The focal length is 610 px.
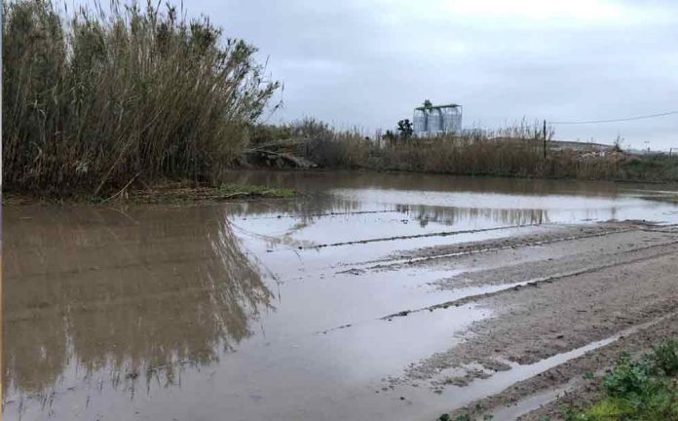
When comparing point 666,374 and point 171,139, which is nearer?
point 666,374

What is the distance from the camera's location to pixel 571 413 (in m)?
3.73

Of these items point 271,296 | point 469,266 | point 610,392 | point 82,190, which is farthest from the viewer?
point 82,190

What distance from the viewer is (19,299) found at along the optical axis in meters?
5.93

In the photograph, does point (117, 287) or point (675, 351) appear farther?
point (117, 287)

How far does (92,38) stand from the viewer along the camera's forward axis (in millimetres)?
12578

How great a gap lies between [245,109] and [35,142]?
5611 millimetres

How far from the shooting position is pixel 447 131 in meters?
40.3

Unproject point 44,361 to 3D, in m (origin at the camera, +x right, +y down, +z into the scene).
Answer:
(-2.17, 1.11, 4.52)

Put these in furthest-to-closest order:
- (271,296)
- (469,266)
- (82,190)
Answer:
(82,190)
(469,266)
(271,296)

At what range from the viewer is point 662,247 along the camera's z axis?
1093 cm

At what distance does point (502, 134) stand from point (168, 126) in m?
28.0

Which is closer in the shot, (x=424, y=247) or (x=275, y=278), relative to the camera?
(x=275, y=278)

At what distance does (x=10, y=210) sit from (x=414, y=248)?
727 cm

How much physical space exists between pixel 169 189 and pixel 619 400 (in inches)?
474

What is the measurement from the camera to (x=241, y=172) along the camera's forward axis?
96.1 feet

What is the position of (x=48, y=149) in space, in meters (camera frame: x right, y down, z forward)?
(-5.57, -1.17, 11.78)

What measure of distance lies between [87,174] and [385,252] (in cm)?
670

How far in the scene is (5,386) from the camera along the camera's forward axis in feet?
13.4

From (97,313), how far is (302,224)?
6681mm

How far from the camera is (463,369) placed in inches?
187

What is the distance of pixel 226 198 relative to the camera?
15109 mm

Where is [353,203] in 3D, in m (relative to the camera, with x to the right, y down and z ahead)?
(0.39, -0.20, 16.86)
